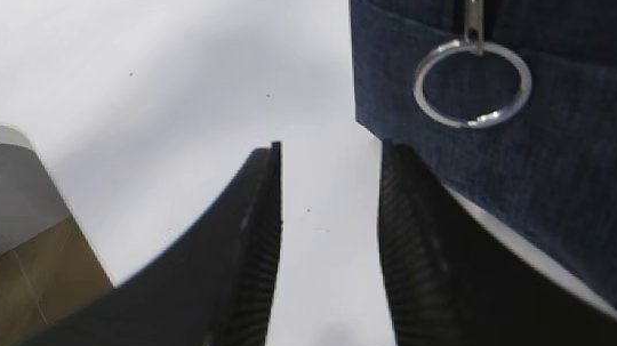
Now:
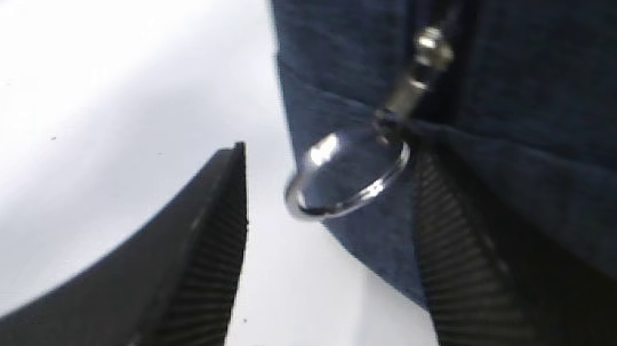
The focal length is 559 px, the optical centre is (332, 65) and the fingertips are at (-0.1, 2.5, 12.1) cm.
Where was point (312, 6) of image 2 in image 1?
out of view
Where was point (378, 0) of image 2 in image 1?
out of view
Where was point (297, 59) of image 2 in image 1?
out of view
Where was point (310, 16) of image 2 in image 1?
out of view
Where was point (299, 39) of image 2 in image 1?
out of view
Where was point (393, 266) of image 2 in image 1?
[434, 160]
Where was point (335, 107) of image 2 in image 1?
[394, 25]
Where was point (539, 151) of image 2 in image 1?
[557, 56]
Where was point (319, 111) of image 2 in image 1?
[381, 29]
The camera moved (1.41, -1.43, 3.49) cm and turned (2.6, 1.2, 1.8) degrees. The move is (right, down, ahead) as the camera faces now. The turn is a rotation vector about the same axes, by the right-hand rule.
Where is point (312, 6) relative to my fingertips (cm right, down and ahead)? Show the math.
Same point in image 1: out of view, so can't triangulate
Depth ≈ 11.3 cm
Right of the camera = (x − centre x) × depth ÷ focal length = (312 − 332) × 11.3 ÷ 559 = -0.4 cm
Down from the camera = (y − centre y) × depth ÷ focal length = (6 − 65) × 11.3 ÷ 559 = -1.2 cm
Offset = (right, down, depth) − fingertips = (-0.4, -1.2, 11.3) − (-0.1, 2.5, 12.1) = (-0.3, -3.7, -0.8) cm
Would the fingertips close on that exact spot? no
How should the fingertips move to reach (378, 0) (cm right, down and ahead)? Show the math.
Same point in image 1: out of view, so can't triangulate
Depth ≈ 10.1 cm
Right of the camera = (x − centre x) × depth ÷ focal length = (378 − 332) × 10.1 ÷ 559 = 0.8 cm
Down from the camera = (y − centre y) × depth ÷ focal length = (0 − 65) × 10.1 ÷ 559 = -1.2 cm
Offset = (right, down, depth) − fingertips = (0.8, -1.2, 10.1) − (-0.1, 2.5, 12.1) = (0.9, -3.7, -2.0) cm
Would the fingertips close on that exact spot? no
